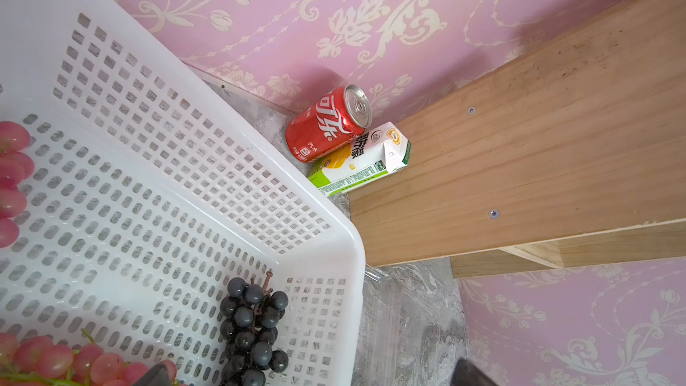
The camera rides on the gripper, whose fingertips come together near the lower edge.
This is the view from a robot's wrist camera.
Relative to where the gripper currently aims, the white basket @ [171, 139] lies 12.1 centimetres left and 2.9 centimetres up.
The forward offset of the white basket @ [171, 139] from the gripper's fingertips along the tool axis is 18.5 centimetres.
